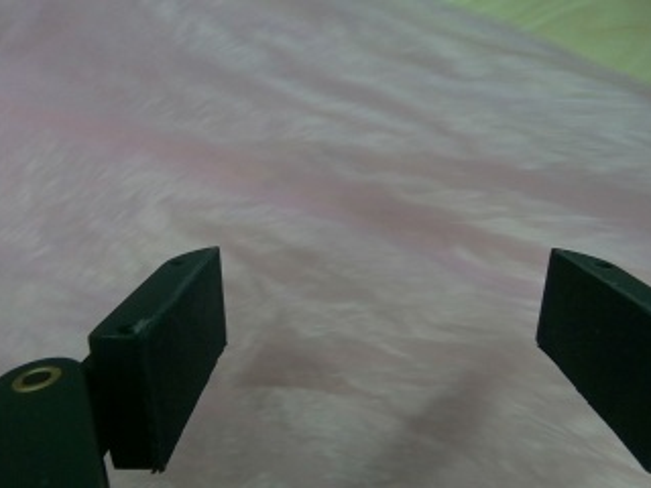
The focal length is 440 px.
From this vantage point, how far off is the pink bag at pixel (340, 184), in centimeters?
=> 15.0 cm
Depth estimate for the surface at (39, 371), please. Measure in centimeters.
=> 6.5 cm
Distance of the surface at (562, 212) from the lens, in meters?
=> 0.144 m
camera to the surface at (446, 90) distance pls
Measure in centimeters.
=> 16.7 cm
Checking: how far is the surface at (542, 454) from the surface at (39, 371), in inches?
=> 4.5 in
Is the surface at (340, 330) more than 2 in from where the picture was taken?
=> yes
